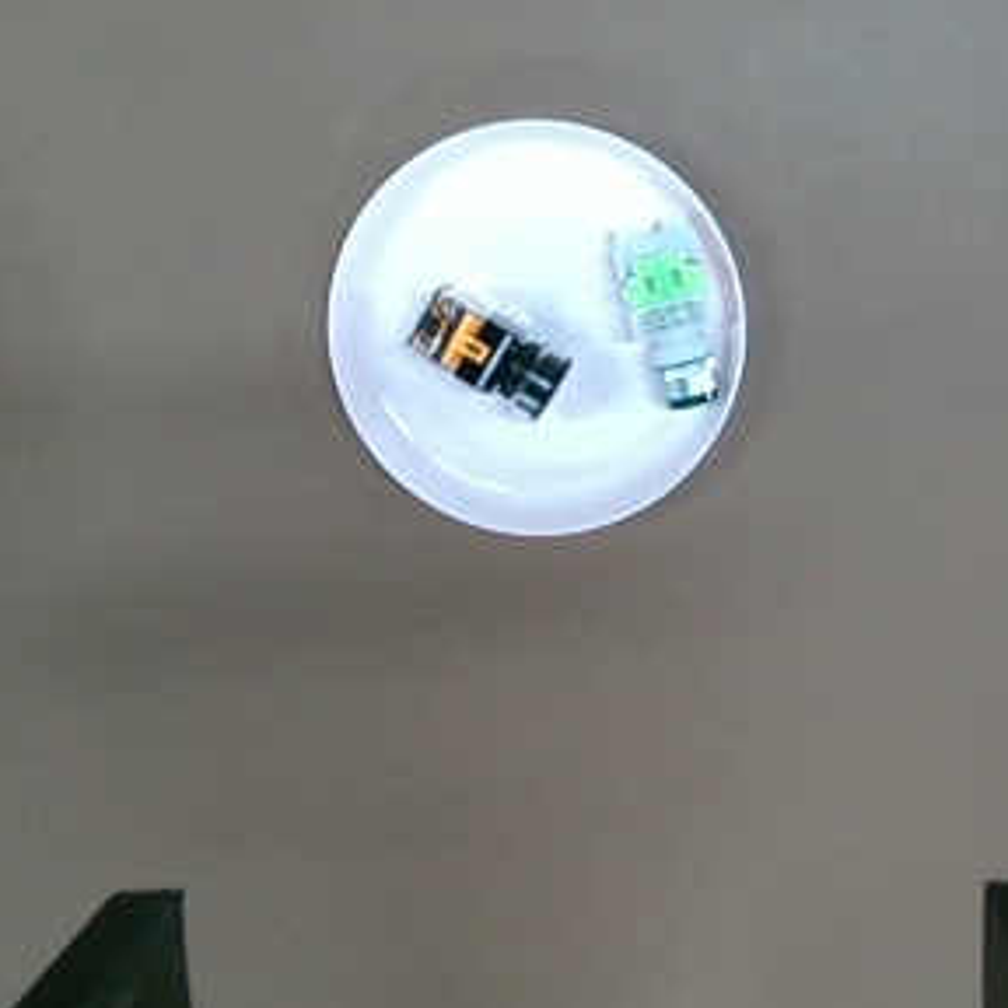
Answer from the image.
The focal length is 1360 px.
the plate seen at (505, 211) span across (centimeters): 18.3
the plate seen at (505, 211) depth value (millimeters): 603
